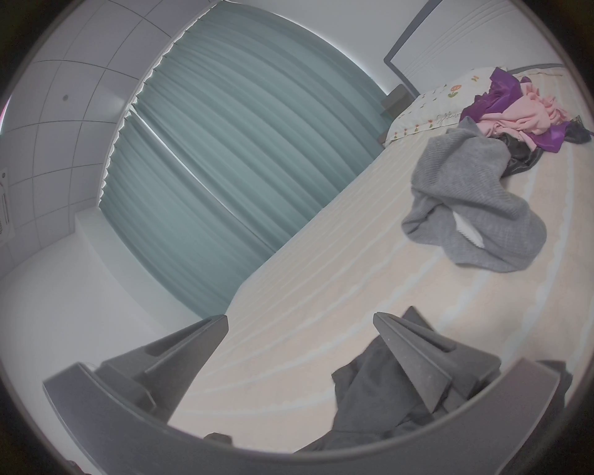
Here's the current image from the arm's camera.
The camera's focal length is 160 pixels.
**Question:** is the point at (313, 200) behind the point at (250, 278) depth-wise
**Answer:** Yes.

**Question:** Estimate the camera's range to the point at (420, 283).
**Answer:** Approximately 178 mm.

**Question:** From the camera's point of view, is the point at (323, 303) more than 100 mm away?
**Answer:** Yes.

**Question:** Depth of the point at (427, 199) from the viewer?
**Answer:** Approximately 202 mm.

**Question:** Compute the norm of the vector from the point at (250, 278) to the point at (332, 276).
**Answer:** Approximately 903 mm.

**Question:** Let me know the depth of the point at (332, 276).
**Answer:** Approximately 367 mm.

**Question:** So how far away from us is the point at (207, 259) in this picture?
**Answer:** Approximately 1618 mm.

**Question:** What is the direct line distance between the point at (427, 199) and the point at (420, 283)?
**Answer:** Approximately 128 mm.

